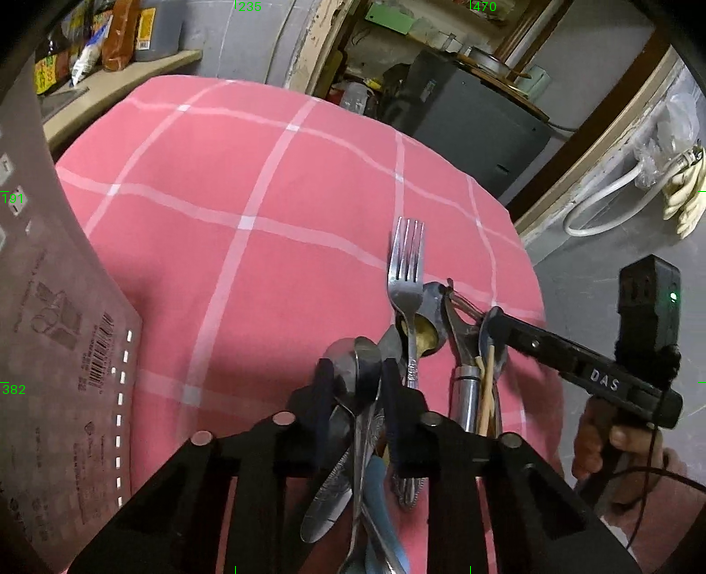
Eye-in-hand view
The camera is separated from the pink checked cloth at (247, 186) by 15.6 cm.
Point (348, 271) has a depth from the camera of 16.4 cm.
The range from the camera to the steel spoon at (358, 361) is 12.5 cm.
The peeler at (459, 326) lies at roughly 17.7 cm from the camera.
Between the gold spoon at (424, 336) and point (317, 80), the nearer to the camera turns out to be the gold spoon at (424, 336).
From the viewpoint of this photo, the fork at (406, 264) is 17.8 cm away.
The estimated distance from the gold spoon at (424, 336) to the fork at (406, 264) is 4.9 cm.
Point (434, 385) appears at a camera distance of 15.3 cm.
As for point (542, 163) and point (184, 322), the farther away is point (542, 163).
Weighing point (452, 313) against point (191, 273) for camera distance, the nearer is point (191, 273).
